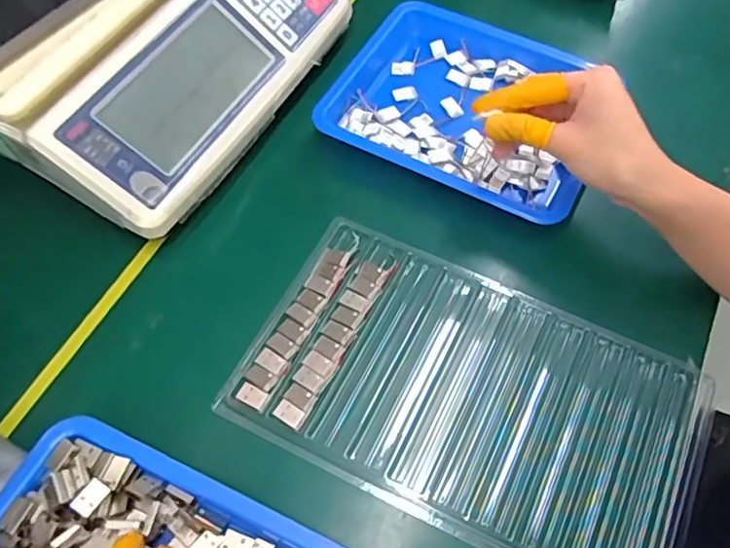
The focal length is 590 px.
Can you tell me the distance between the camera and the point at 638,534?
334 mm

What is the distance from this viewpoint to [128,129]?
0.427 meters

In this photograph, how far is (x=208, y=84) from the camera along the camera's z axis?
0.462 m

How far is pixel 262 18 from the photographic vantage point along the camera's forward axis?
483mm

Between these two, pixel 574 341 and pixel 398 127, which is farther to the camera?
pixel 398 127

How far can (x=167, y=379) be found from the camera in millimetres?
404

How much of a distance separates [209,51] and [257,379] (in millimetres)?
255

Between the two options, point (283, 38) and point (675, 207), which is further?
point (283, 38)

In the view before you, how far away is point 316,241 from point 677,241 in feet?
0.851

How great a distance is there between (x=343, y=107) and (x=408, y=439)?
273 millimetres

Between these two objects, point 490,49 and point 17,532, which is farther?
point 490,49

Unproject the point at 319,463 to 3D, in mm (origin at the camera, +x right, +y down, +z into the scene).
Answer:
(-27, 118, 370)

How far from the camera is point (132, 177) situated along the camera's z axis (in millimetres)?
425

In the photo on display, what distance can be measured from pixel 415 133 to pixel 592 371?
0.769 ft

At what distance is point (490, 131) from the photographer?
0.381m

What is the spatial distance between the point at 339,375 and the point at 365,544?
0.104 meters

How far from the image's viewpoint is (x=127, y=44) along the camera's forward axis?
43.3 centimetres

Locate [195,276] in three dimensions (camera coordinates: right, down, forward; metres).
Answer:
(-0.120, 0.002, 0.438)

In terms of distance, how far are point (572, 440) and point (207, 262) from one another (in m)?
0.284

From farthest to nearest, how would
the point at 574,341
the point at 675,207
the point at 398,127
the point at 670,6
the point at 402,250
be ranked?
1. the point at 670,6
2. the point at 398,127
3. the point at 402,250
4. the point at 574,341
5. the point at 675,207

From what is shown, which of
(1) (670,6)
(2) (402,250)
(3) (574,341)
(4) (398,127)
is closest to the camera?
(3) (574,341)

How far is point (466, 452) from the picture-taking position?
0.372 meters

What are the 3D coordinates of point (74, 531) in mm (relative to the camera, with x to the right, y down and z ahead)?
(-160, 144, 349)
